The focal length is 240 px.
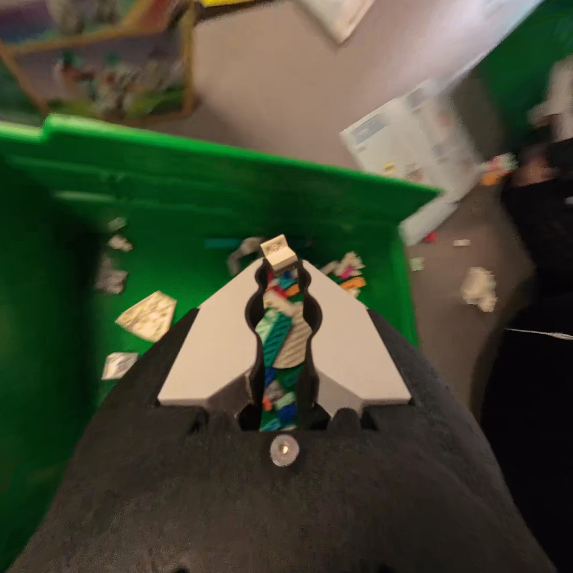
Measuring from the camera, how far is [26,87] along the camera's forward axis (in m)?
0.139

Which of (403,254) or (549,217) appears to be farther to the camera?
(549,217)

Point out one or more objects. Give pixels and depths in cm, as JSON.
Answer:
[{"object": "green bin", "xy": [217, 186], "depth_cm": 14.7}, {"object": "white wedge plate", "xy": [149, 315], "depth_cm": 18.3}, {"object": "booklet", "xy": [412, 149], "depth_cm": 33.1}]

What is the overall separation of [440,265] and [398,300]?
15.6 centimetres

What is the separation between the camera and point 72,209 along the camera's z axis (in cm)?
15.0

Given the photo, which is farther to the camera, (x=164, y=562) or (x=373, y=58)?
(x=373, y=58)

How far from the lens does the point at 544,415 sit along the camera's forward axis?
0.852 ft

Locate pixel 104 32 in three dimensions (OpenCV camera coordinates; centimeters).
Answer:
(-10.1, -14.1, 13.4)

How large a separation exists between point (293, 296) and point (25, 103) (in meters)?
0.225

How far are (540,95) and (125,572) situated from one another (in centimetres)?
70.8

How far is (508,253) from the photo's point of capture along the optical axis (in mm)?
415

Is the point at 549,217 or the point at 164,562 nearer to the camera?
the point at 164,562

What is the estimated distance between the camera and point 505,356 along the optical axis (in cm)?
33.3

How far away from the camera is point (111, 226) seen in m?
0.176

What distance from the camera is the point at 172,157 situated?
120 mm

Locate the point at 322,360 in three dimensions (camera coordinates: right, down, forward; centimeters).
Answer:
(1.1, 2.3, 7.4)

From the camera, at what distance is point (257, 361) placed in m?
0.074

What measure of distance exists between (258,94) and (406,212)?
199 millimetres
